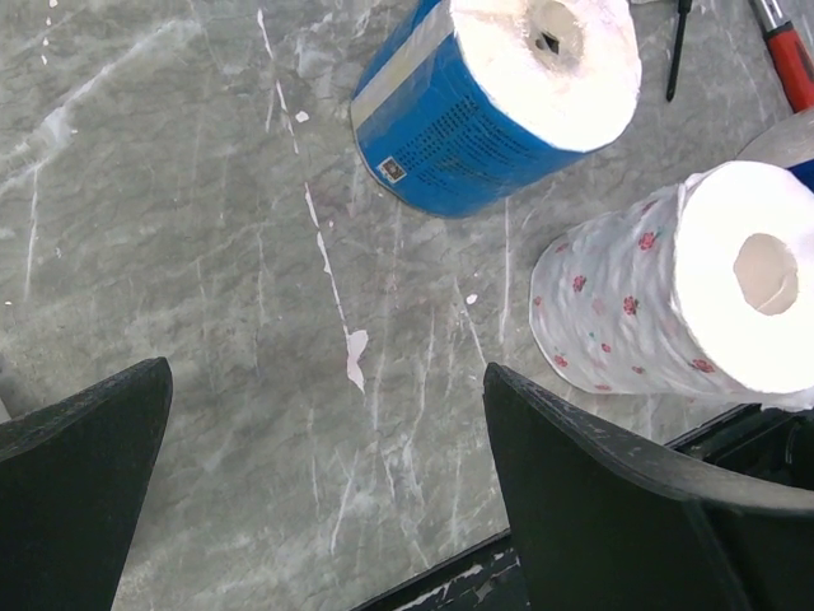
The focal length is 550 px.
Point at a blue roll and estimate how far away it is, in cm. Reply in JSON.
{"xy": [500, 88], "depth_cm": 22.4}
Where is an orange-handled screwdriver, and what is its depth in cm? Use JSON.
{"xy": [791, 60], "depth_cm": 48.8}
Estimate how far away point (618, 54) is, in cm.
25.4
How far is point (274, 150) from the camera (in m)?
0.29
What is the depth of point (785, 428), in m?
0.41
